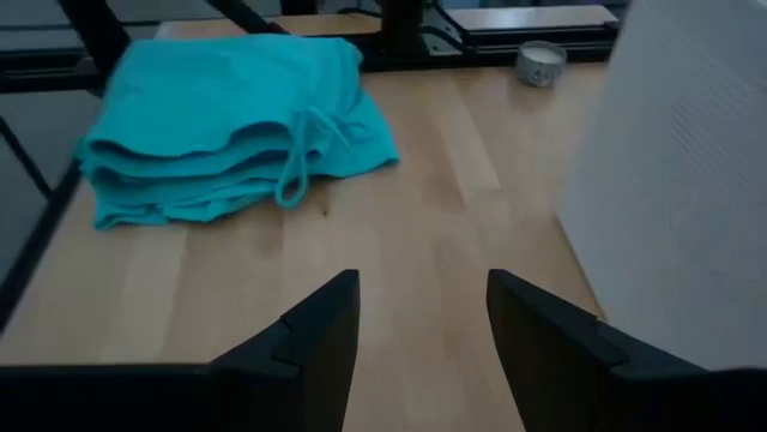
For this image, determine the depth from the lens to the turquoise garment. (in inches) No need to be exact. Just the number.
13

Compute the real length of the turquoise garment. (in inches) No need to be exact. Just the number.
11

